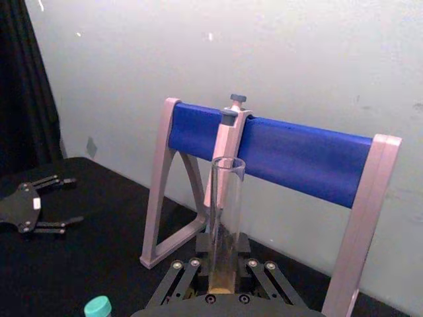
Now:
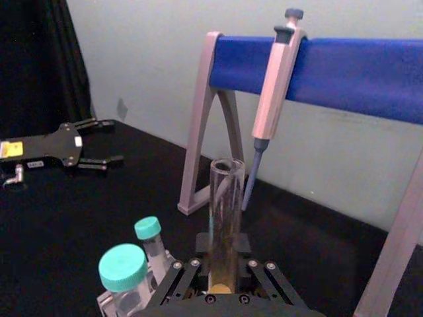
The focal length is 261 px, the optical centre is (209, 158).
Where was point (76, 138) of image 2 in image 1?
[34, 200]
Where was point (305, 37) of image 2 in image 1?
[249, 115]
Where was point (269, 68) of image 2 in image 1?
[217, 144]
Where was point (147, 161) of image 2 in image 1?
[114, 206]
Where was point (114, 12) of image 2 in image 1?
[84, 58]
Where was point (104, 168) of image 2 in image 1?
[62, 231]
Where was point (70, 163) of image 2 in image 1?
[26, 229]
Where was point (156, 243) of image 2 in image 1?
out of view
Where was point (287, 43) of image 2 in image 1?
[231, 125]
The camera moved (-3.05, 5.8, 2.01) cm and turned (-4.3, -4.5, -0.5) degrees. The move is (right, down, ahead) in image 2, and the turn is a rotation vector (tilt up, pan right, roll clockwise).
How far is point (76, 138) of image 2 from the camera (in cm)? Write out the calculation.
Same point in image 1: (34, 200)
Lens distortion: small
With the camera's turn undone = (34, 200) rotated by (4.3, 4.5, 0.5) degrees = (63, 177)
Shift in y = 177 - 138 = 39 px
Pixels from centre = 177 - 158 = 19 px
Depth = (focal length * move down - pixels from centre * move ahead) / shift = (261 * 5.8 - 19 * 2.01) / 39 = (1513.8 - 38.19) / 39 = 1475.61 / 39 = 37.8 cm
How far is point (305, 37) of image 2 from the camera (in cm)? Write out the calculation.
Same point in image 1: (249, 115)
Lens distortion: small
With the camera's turn undone = (249, 115) rotated by (4.3, 4.5, 0.5) degrees = (272, 94)
Shift in y = 94 - 37 = 57 px
Pixels from centre = 94 - 158 = -64 px
Depth = (focal length * move down - pixels from centre * move ahead) / shift = (261 * 5.8 - (-64) * 2.01) / 57 = (1513.8 - (-128.64)) / 57 = 1642.44 / 57 = 28.8 cm
